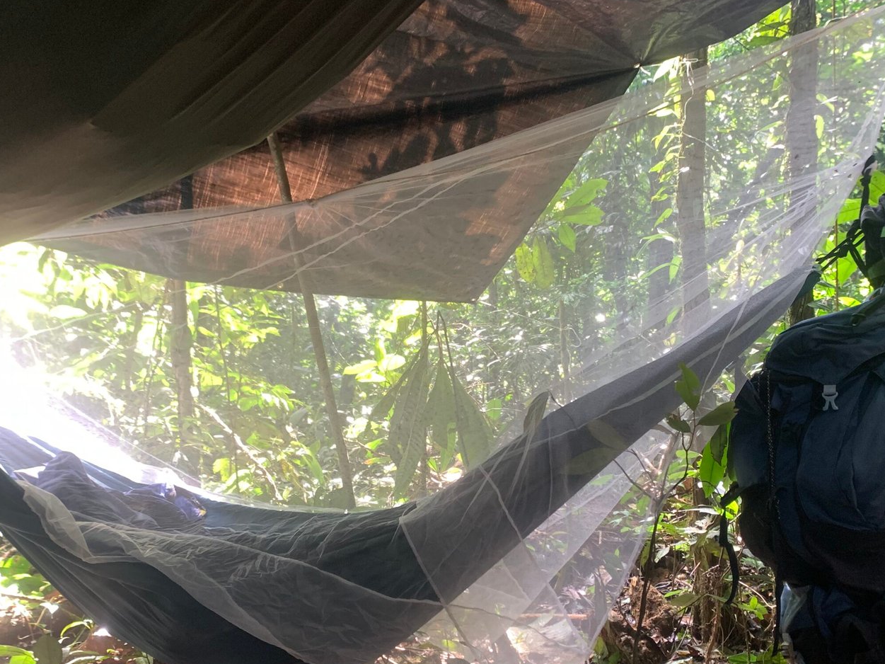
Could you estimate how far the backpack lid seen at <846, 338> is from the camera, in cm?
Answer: 141.2 centimeters.
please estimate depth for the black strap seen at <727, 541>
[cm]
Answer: 152.1 centimeters.
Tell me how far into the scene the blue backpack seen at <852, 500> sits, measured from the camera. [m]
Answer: 1.333 meters.
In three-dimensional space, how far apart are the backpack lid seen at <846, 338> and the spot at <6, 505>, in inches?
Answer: 68.6 inches.
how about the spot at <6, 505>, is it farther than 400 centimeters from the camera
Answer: No.
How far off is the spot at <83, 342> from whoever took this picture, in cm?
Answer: 181.4 centimeters.
